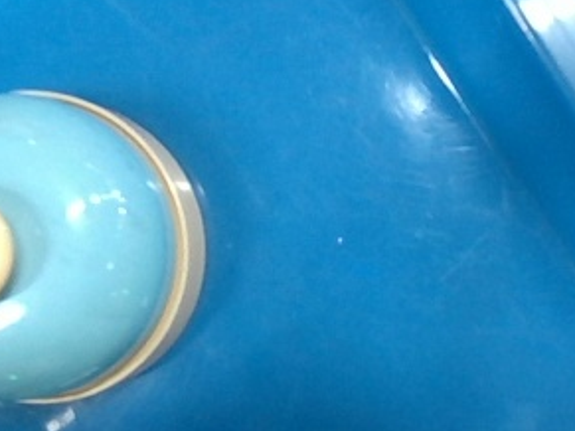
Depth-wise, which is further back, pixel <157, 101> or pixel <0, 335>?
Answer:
Pixel <157, 101>, I'd say.
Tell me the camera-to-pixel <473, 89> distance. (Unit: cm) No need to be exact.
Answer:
Roughly 16 cm from the viewpoint.
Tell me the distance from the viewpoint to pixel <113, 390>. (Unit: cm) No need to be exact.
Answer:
I'd estimate 17 cm.
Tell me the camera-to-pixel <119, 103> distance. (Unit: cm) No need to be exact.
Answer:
Depth: 17 cm.
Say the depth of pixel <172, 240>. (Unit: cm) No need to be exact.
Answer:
Somewhere near 15 cm.
